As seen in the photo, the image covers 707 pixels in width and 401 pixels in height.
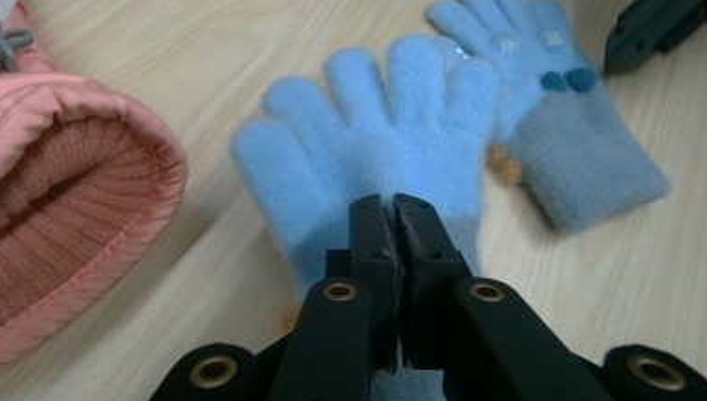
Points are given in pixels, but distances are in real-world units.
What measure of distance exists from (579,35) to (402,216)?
0.187 m

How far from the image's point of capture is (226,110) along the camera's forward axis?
0.518 feet

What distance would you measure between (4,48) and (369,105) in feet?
0.347

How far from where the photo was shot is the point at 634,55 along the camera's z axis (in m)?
0.176

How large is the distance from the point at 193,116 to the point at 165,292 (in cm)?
6.8

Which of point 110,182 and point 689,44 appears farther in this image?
point 689,44

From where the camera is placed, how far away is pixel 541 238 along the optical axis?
0.158 metres

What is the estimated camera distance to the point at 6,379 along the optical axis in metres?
0.111

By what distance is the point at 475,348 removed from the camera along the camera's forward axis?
0.203 ft

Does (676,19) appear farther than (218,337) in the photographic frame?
Yes

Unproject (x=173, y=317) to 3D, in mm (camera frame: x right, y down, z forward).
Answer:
(-57, 37, 124)

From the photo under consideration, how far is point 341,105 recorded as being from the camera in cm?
14.3

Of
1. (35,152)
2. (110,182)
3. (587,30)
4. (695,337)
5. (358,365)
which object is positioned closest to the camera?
(358,365)

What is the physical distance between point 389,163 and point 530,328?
0.071 meters

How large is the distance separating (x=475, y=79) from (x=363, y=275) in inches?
4.37

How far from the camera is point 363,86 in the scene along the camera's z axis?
0.476 ft

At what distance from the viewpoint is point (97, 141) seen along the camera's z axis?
0.101 m

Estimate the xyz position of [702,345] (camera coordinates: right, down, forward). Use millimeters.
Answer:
(134, 56, 151)

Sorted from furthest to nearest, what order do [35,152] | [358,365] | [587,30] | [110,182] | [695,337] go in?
[587,30]
[695,337]
[110,182]
[35,152]
[358,365]

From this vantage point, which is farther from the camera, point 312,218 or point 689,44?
point 689,44

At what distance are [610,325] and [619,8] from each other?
18.7 cm

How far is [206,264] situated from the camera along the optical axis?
5.21 inches

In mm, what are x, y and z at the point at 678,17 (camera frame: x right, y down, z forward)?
(137, -77, 168)
